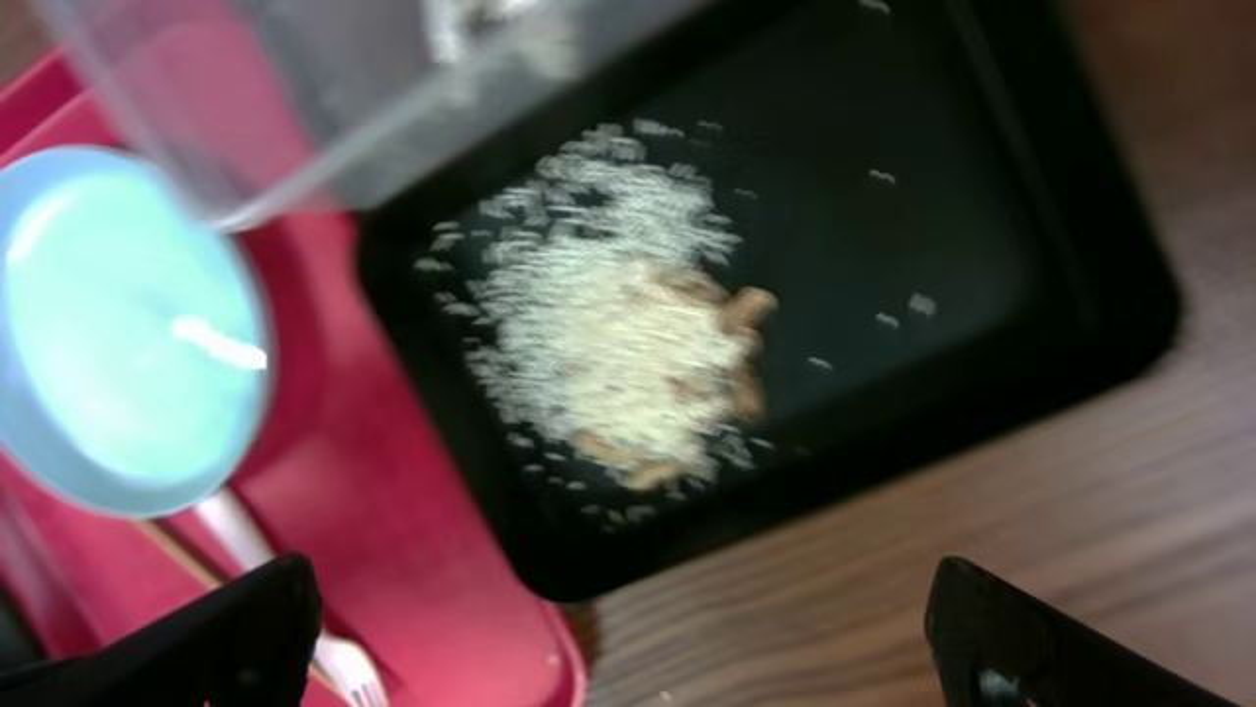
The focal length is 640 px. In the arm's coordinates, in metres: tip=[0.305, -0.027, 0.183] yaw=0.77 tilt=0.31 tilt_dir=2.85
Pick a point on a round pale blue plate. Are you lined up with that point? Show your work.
Round pale blue plate: at (138, 356)
Where the gripper would land: (689, 366)
Offset right in the picture ~ -0.286 m
Offset up in the picture ~ -0.007 m
Picture right, in the arm's axes = (cos(yaw), sin(yaw)) = (cos(0.77), sin(0.77)) = (0.718, 0.696)
Picture up, in the arm's axes = (-sin(yaw), cos(yaw)) = (-0.696, 0.718)
Move = offset right * picture right + offset up * picture up = -0.286 * (0.718, 0.696) + (-0.007) * (-0.696, 0.718) = (-0.200, -0.204) m
Goal = tip + move = (0.305, -0.027) + (-0.200, -0.204) = (0.105, -0.231) m
Distance to move = sqrt((-0.200)**2 + (-0.204)**2) = 0.286 m
Lined up (within 0.02 m)? 0.286 >= 0.02, so no
